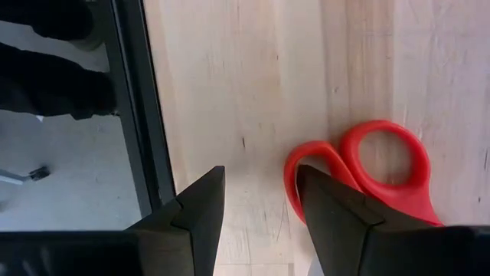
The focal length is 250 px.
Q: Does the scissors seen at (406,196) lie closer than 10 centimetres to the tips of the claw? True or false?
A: True
